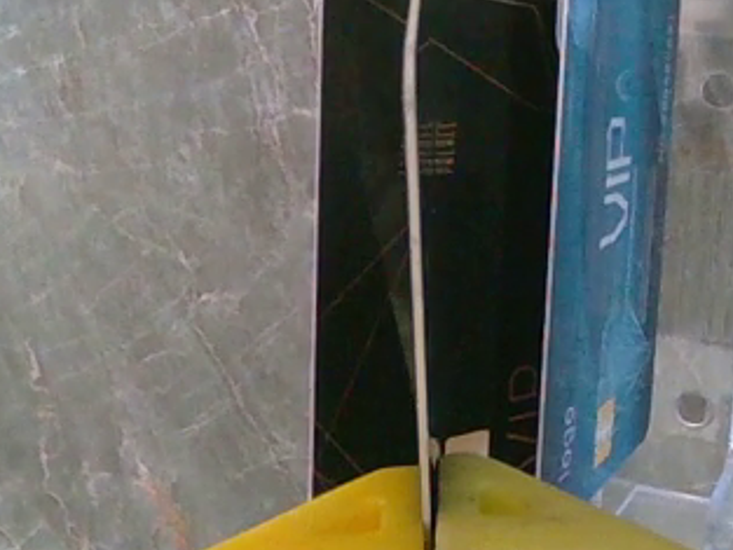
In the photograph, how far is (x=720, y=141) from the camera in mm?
206

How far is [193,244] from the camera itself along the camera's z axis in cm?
27.0

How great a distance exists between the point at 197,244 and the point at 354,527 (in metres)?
0.198

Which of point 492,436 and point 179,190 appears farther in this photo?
point 179,190

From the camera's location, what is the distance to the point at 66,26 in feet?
0.892

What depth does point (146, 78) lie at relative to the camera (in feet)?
0.868

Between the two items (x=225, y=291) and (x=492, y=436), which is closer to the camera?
(x=492, y=436)

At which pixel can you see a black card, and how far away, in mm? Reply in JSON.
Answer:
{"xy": [483, 237], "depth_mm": 137}

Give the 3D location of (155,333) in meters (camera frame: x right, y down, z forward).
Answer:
(-0.062, 0.017, 0.282)

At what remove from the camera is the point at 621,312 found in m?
0.173

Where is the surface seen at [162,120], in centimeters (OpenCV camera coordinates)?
(-5.8, -4.5, 26.5)

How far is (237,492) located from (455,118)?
18.1 cm

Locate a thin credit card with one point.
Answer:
(413, 211)

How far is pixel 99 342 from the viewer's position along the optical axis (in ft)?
0.957

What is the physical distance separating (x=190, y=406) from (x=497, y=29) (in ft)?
0.594

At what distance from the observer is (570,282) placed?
0.491ft

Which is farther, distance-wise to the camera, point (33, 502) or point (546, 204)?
point (33, 502)

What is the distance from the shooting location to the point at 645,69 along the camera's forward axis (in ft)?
0.534

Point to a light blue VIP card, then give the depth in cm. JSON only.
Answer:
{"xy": [612, 211], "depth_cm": 16.1}

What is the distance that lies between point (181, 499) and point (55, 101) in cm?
12.6
